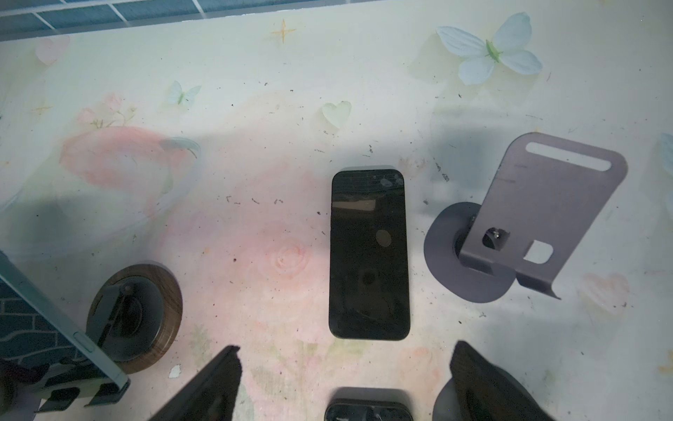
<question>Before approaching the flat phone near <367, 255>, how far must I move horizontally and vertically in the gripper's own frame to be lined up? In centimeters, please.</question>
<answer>2.6 cm to the right, 4.0 cm down</answer>
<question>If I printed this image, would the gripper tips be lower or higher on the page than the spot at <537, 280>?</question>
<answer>lower</answer>
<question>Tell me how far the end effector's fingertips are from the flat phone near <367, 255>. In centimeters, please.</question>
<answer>approximately 13.2 cm</answer>
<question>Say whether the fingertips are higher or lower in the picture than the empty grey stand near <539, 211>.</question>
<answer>lower</answer>
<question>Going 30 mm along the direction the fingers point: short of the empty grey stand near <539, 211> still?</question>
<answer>yes</answer>
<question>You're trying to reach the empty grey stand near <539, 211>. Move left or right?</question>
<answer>right</answer>
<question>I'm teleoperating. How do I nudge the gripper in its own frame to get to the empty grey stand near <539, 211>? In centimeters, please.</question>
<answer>12.2 cm to the right, 2.7 cm up, 6.9 cm forward</answer>
